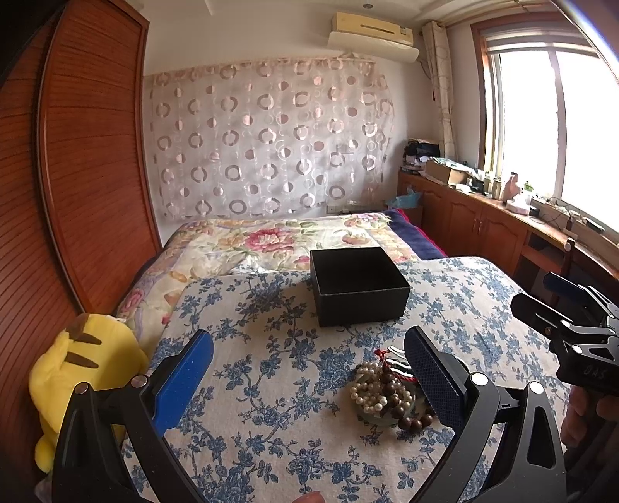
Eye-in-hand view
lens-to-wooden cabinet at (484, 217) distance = 1.23 m.
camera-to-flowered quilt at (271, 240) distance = 1.26 m.
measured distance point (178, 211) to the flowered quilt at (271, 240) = 1.32 m.
